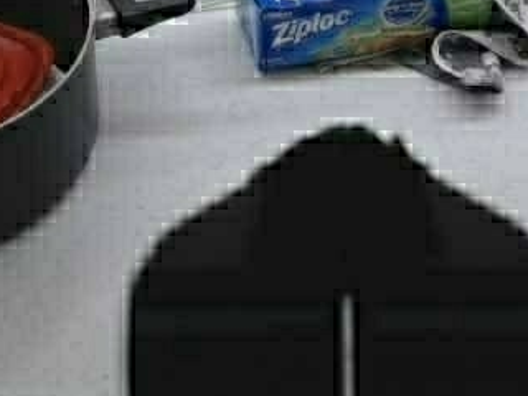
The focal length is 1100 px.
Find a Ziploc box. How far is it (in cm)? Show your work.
Location: (329, 4)
Edges: (240, 10), (492, 7)
Apparent size = √((492 - 240)² + (10 - 7)²) = 252 px
Actual size ≈ 18.6 cm
Depth = focal length · actual size / apparent size = 1100 · 18.6 / 252 = 81.2 cm
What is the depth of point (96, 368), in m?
0.605
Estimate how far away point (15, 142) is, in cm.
61.1
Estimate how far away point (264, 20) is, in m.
0.759
